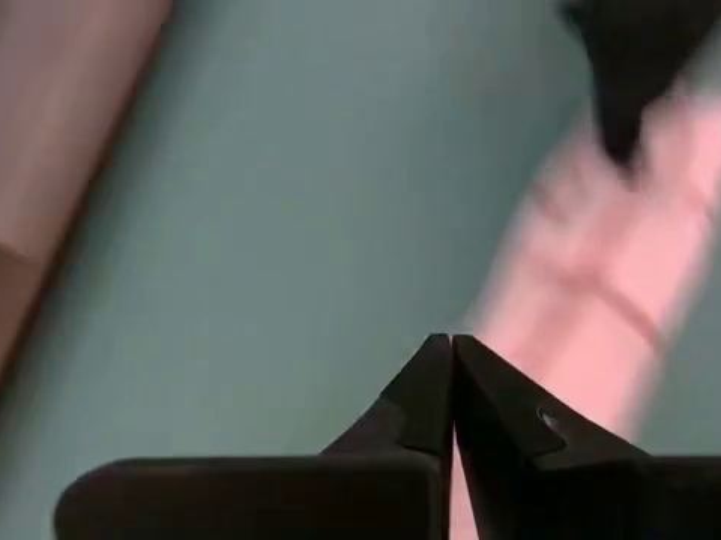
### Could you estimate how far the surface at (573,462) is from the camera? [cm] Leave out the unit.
5.3

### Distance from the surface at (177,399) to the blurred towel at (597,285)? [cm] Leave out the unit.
17.4

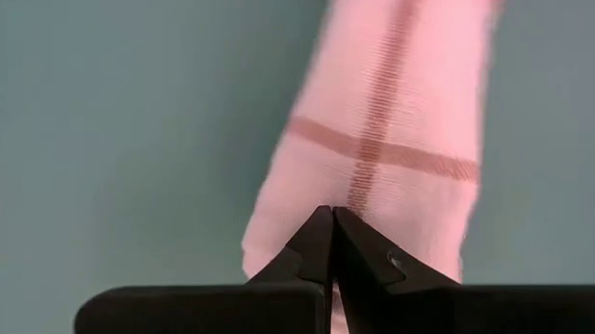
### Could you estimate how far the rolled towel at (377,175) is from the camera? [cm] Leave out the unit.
10.7

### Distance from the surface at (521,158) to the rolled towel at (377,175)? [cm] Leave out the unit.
9.9

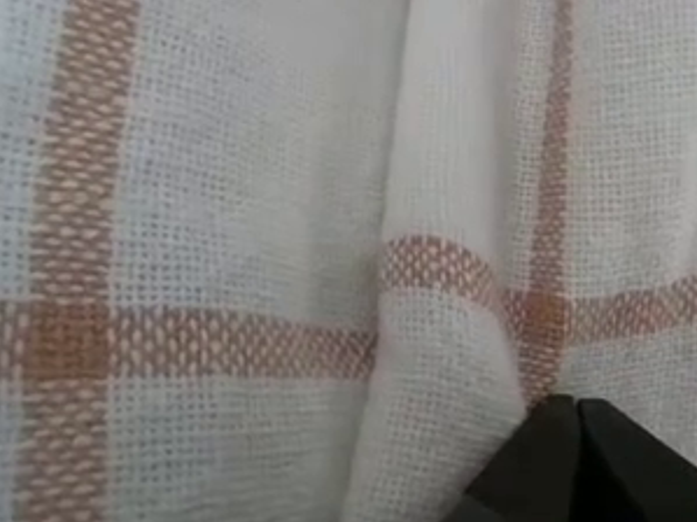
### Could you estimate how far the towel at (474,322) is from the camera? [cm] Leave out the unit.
9.9

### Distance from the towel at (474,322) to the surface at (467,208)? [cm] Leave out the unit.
1.6

